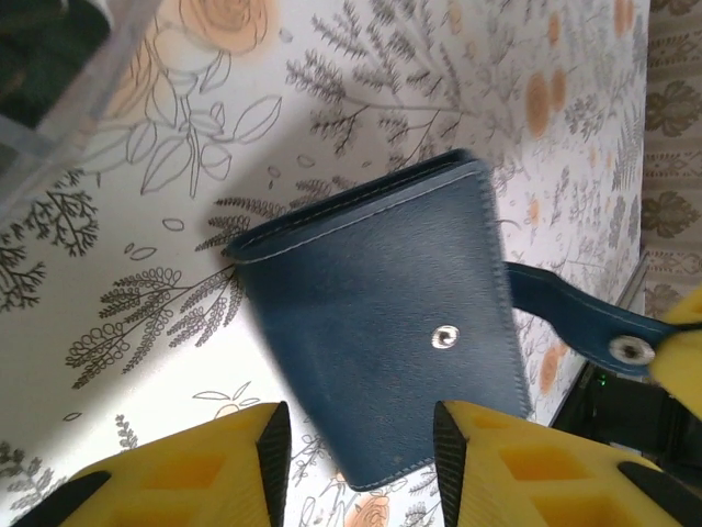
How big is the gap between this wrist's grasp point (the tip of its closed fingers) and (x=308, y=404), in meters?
0.046

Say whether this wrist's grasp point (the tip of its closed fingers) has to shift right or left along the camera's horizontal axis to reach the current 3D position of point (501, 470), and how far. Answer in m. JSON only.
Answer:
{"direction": "right", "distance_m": 0.020}

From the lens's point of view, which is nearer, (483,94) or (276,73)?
(276,73)

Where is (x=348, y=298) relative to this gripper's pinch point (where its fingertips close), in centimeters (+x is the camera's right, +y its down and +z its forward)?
(-0.4, -2.5, 2.7)

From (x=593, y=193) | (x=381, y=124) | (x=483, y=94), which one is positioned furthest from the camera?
(x=593, y=193)

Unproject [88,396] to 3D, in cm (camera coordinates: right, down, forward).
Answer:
(-6.1, 3.0, 9.7)

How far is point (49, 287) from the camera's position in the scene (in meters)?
0.090

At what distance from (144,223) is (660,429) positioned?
438 mm

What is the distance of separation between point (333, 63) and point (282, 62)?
22 millimetres

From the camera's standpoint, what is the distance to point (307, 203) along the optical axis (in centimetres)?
13.9

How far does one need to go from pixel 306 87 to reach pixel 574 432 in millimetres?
396

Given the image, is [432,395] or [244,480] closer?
[244,480]

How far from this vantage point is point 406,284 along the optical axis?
124mm

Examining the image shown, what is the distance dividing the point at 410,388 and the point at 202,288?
0.072 metres

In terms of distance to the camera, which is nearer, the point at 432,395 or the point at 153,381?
the point at 153,381

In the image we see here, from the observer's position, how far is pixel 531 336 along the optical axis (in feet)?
0.996

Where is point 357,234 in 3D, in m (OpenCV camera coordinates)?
(0.001, -0.008, 0.114)

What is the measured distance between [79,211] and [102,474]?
5.7 centimetres

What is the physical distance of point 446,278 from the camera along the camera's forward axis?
126mm

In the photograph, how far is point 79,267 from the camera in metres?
0.093

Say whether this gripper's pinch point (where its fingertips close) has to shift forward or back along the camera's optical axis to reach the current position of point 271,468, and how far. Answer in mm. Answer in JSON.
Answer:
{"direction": "back", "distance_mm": 17}

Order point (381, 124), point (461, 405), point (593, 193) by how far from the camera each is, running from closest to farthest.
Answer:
point (461, 405), point (381, 124), point (593, 193)

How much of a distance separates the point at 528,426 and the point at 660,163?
637 mm

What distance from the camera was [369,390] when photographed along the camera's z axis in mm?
135

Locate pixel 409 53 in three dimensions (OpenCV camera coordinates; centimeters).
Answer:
(2.2, -8.5, 17.1)

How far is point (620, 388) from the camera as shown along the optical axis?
0.397 m

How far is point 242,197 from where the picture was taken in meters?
0.122
